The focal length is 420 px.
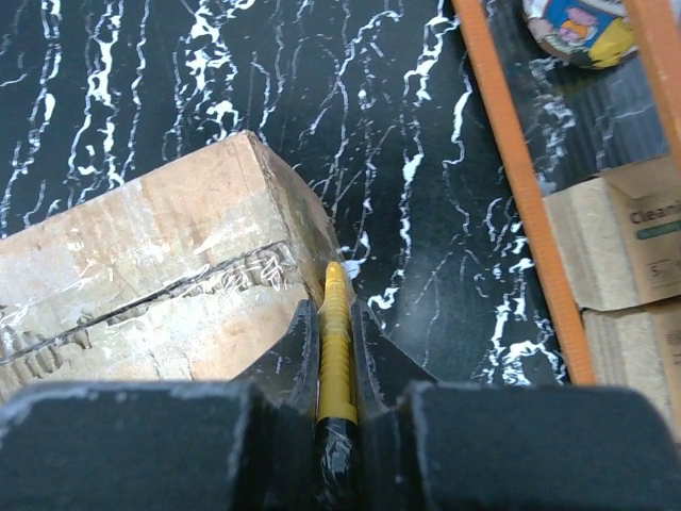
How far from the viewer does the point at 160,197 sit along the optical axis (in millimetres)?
184

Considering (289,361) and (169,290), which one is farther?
(169,290)

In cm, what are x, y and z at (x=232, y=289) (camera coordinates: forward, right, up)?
(18.1, -4.9, -1.3)

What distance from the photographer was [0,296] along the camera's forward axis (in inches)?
7.46

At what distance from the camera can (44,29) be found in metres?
0.419

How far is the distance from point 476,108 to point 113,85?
1.173 feet

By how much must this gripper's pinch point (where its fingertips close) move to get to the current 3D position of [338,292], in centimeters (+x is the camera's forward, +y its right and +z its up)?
(0.6, 0.0, 0.7)

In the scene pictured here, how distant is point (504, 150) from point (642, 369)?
0.203 metres

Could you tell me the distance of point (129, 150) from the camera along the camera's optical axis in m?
0.412

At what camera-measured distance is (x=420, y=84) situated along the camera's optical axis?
0.392 m

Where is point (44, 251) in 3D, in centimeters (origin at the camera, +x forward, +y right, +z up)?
(18.8, -13.7, 0.4)

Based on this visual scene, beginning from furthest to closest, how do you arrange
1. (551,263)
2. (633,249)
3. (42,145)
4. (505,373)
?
(42,145)
(505,373)
(551,263)
(633,249)

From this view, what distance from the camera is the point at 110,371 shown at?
0.185 meters

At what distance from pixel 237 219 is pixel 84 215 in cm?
7.1

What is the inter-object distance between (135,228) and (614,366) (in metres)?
0.346

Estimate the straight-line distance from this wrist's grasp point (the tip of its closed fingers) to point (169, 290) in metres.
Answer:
0.083

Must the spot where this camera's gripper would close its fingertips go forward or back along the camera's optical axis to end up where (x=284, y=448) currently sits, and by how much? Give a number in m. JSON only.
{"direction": "back", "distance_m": 0.097}

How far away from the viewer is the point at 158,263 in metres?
0.184

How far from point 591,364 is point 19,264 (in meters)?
0.405

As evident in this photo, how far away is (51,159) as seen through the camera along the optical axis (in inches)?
16.45

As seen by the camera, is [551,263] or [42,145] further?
[42,145]

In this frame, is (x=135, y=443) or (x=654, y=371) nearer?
(x=135, y=443)

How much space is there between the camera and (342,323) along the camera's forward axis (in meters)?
0.132

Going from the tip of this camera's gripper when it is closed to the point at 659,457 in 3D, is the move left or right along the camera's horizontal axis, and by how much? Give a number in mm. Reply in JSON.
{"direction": "right", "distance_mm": 25}

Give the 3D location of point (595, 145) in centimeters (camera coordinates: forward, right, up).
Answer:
(37.6, 22.8, 10.4)

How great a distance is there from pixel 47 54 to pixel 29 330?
36.9cm

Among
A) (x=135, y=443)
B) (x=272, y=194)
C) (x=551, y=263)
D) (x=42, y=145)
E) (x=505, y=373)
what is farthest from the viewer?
(x=42, y=145)
